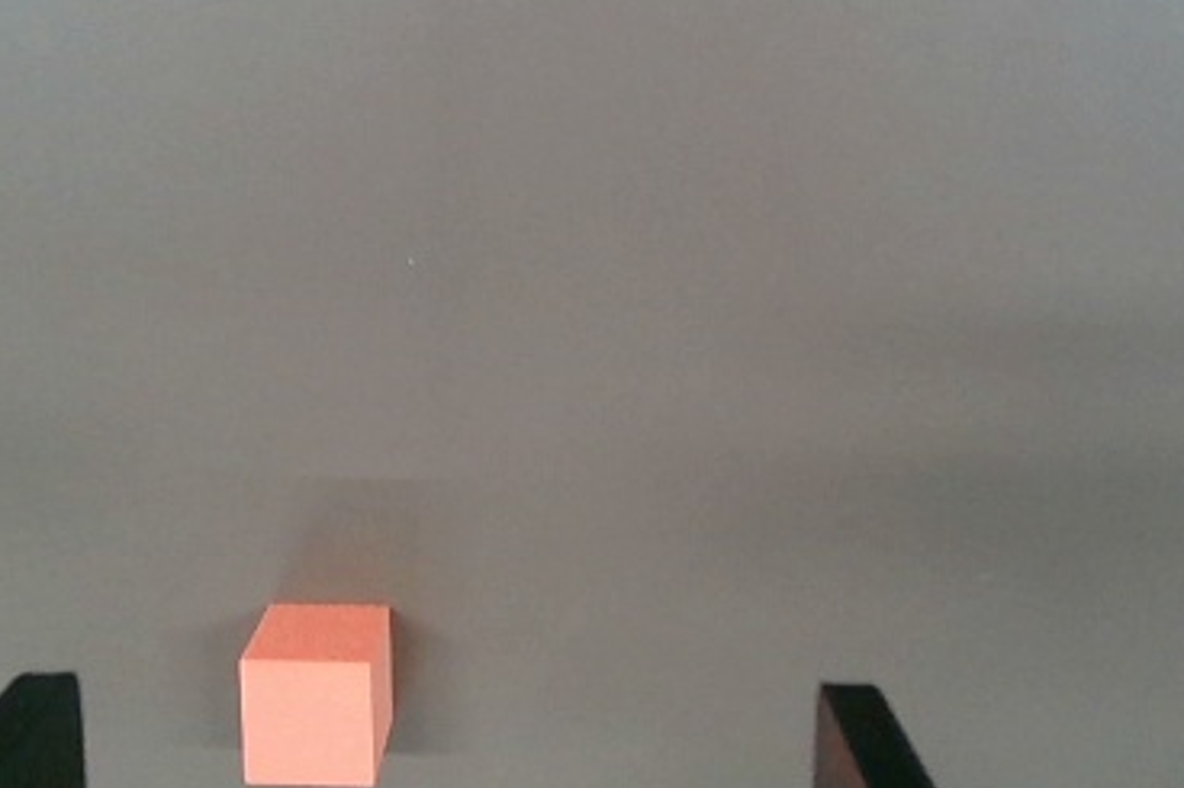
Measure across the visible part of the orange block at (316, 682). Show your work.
Physical size ≈ 8.4 cm
Edges: (316, 603), (316, 786)
Size in the image = 786 - 603 = 183 px
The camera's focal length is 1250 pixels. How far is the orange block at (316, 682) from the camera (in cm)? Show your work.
Distance = focal length · physical size / size in the image = 1250 · 8.4 / 183 = 57.4 cm
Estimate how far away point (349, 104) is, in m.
0.572
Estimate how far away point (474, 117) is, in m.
0.572
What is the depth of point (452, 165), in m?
0.576
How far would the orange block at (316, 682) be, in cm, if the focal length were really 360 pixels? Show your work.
Distance = focal length · physical size / size in the image = 360 · 8.4 / 183 = 16.5 cm
